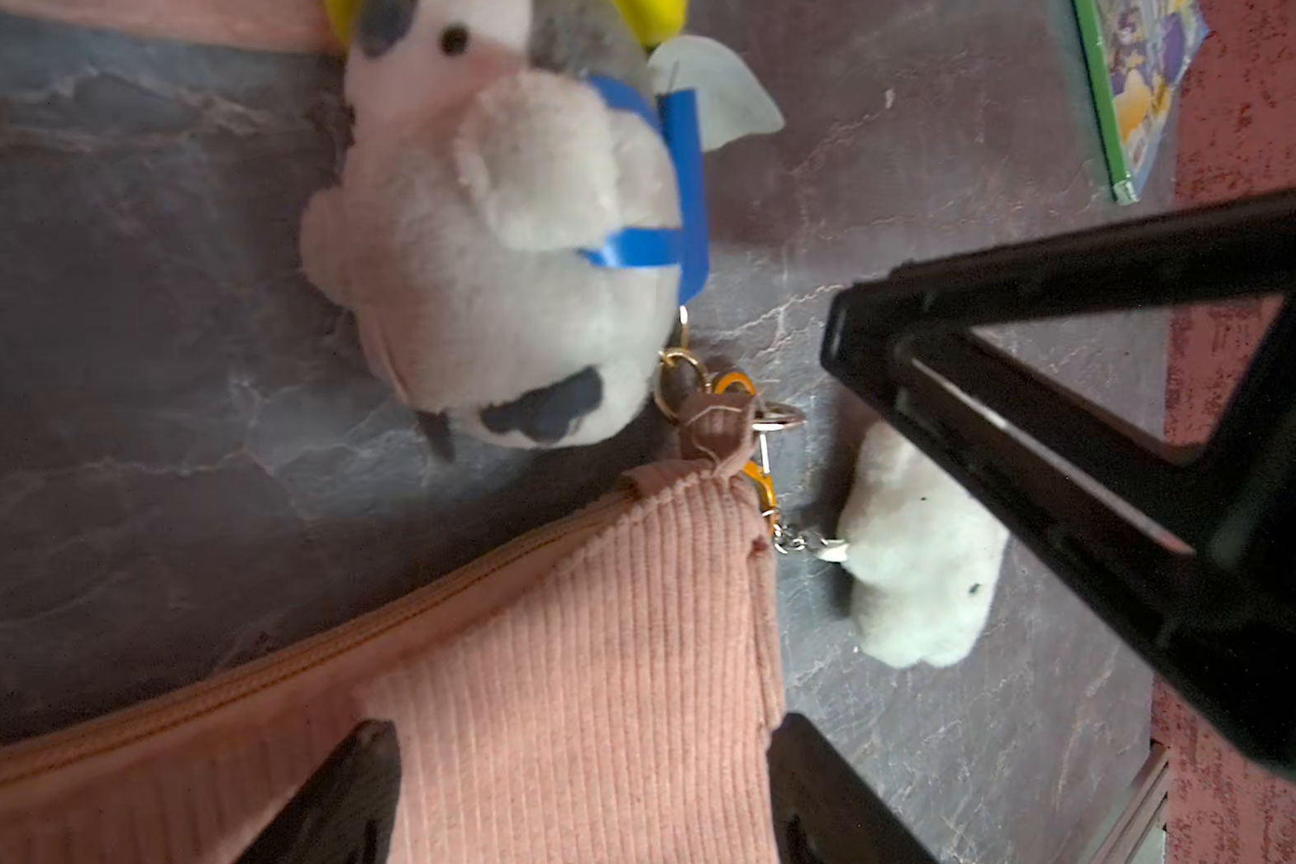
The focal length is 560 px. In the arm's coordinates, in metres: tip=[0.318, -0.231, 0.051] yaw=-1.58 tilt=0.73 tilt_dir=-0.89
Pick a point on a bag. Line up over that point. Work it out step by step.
Bag: pixel (525, 606)
Going straight down, the gripper lands at: (506, 678)
Error right in the image ~ 0.004 m
Error up in the image ~ 0.014 m
Image right, in the arm's axes = (cos(yaw), sin(yaw)) = (cos(-1.58), sin(-1.58)) = (-0.009, -1.000)
Image up, in the arm's axes = (-sin(yaw), cos(yaw)) = (1.000, -0.009)
Move = error right * image right + error up * image up = 0.004 * (-0.009, -1.000) + 0.014 * (1.000, -0.009) = (0.014, -0.004) m
Target = tip + move = (0.318, -0.231) + (0.014, -0.004) = (0.332, -0.235) m
Length of the move = sqrt(0.014**2 + (-0.004)**2) = 0.015 m
Lined up before the move (within 0.02 m)? 0.015 < 0.02, so yes
